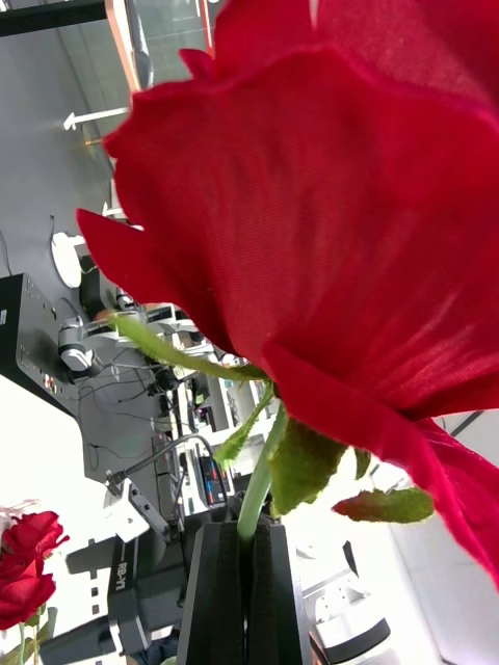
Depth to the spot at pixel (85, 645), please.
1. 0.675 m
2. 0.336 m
2. 0.336 m
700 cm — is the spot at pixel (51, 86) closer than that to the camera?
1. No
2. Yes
2. Yes
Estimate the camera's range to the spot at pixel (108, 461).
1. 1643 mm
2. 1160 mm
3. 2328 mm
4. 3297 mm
4. 3297 mm
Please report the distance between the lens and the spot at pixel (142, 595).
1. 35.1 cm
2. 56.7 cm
1. 35.1 cm
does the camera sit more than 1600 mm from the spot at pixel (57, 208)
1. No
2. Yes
2. Yes
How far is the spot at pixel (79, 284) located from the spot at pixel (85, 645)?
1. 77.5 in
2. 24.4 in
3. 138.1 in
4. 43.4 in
3. 138.1 in
